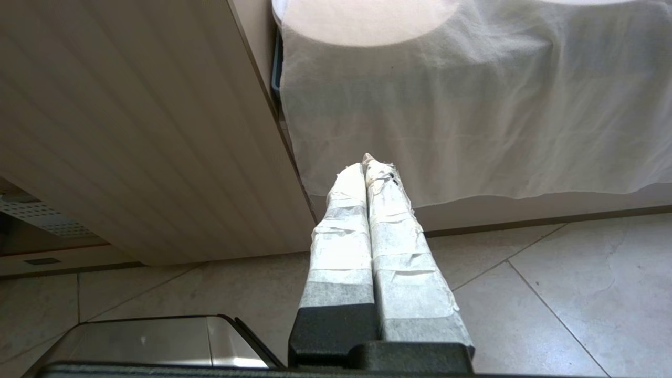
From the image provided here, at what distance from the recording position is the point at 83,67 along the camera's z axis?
344mm

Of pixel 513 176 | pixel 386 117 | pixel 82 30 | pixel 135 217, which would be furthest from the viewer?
pixel 135 217

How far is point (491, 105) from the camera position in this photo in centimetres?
41.6

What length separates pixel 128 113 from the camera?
39.6 centimetres

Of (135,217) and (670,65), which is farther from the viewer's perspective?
(135,217)

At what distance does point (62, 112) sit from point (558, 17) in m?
0.581

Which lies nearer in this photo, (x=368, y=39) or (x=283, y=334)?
(x=368, y=39)

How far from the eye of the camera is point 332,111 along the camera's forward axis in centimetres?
42.2

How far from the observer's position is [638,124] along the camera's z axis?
0.455 meters

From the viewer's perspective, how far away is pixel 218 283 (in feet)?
2.510

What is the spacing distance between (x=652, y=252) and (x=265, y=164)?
778mm

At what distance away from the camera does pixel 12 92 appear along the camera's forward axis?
0.361 metres

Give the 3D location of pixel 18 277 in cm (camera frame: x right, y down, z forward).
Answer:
(-81.1, 22.2, 84.5)

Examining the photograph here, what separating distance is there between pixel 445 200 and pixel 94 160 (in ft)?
1.703

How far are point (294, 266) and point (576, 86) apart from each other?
23.83 inches

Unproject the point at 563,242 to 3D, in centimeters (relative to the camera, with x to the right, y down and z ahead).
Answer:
(47.6, 10.8, 69.9)

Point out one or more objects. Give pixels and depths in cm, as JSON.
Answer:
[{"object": "white cloth", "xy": [472, 105], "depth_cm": 41.5}]

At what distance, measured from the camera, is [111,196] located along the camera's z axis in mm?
531
